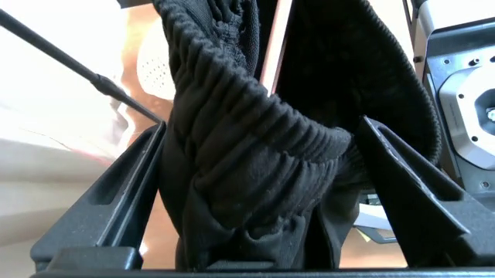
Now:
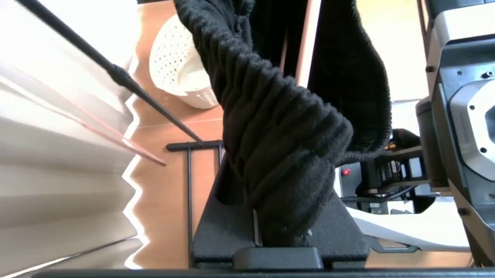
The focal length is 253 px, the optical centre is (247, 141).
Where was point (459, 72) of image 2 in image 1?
[446, 61]
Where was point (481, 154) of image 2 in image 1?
[472, 142]
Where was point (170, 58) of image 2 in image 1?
[158, 62]
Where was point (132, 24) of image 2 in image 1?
[117, 29]
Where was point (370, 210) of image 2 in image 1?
[368, 202]
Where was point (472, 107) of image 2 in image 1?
[461, 96]
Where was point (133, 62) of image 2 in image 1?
[121, 68]
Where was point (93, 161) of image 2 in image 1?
[86, 172]
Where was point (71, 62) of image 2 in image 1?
[56, 73]
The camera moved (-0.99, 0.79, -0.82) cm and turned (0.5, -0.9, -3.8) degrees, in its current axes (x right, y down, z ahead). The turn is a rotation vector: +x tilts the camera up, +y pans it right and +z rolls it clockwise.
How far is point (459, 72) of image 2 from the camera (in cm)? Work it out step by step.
Match in image 1: (446, 61)
Lens distortion: small
With the camera's turn undone = (446, 61) rotated by (-0.5, 0.9, 3.8) degrees = (457, 76)
Parallax in y = 76 - 72 = 4 px, too small to triangulate
Depth by eye ≈ 37.6 cm
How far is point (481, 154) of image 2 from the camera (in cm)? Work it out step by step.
Match in image 1: (472, 142)
Lens distortion: small
With the camera's turn undone = (472, 142) rotated by (-0.5, 0.9, 3.8) degrees = (479, 159)
Parallax in y = 159 - 154 = 5 px, too small to triangulate
Depth by eye ≈ 33.8 cm
